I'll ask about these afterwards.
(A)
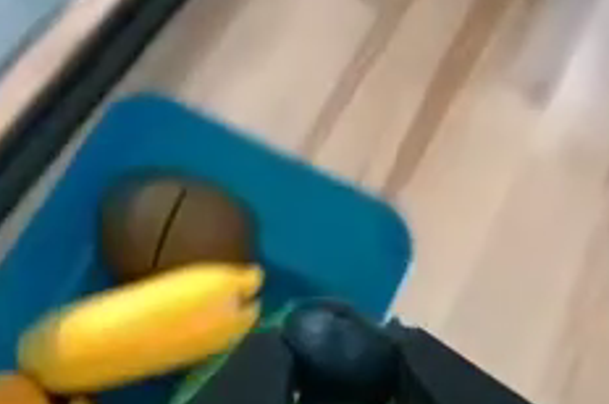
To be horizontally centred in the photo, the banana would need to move right.
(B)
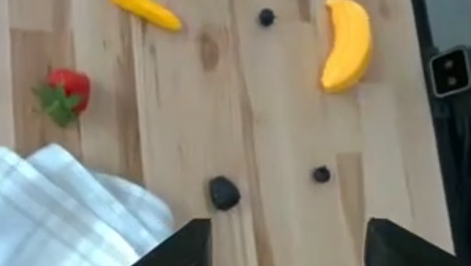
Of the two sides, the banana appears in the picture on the right.
